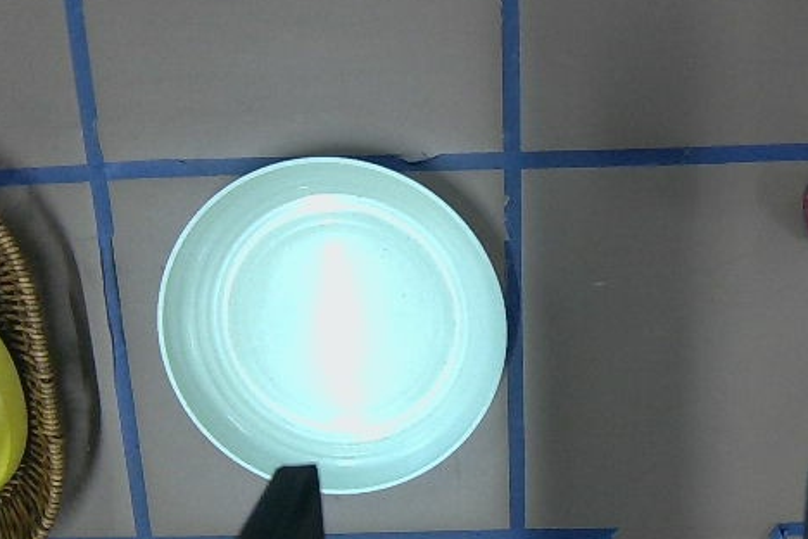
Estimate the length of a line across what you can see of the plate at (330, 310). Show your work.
Actual size ≈ 19.7 cm
Opposite edges: (163, 281), (503, 366)
Apparent size = √((503 − 163)² + (366 − 281)²) = 350 px
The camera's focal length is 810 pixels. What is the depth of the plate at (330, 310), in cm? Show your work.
Depth = focal length × actual size / apparent size = 810 × 19.7 / 350 = 45.6 cm
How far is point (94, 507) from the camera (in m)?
0.508
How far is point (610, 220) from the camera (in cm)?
46.7
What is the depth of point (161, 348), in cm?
45.7
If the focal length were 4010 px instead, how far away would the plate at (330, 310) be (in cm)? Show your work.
Depth = focal length × actual size / apparent size = 4010 × 19.7 / 350 = 225.7 cm
